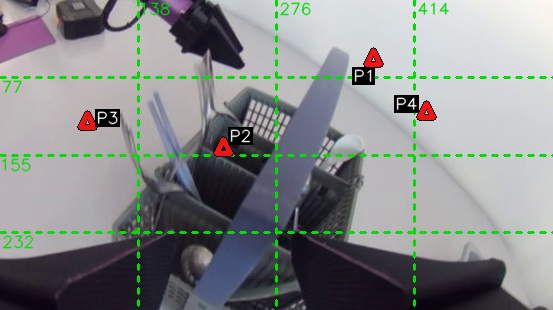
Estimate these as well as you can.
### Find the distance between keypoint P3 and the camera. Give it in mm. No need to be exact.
~339 mm

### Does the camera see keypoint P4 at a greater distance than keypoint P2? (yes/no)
yes

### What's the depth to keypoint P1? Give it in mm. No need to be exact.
~641 mm

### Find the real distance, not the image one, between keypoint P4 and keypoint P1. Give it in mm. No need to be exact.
~182 mm

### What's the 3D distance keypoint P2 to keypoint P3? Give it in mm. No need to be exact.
~222 mm

